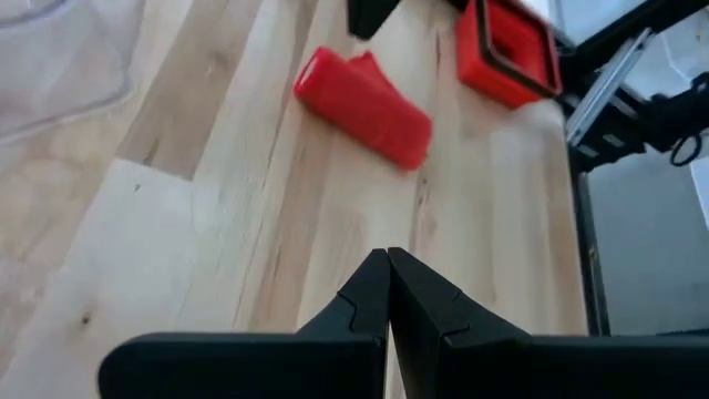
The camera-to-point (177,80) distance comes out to twenty-four centimetres.
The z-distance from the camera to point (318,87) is twenty-seven centimetres.
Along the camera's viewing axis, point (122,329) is eighteen centimetres out.
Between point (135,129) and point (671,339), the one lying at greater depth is point (135,129).
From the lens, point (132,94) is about twenty-two centimetres away.
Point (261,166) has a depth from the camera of twenty-five centimetres.
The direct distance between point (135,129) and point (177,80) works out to five centimetres.
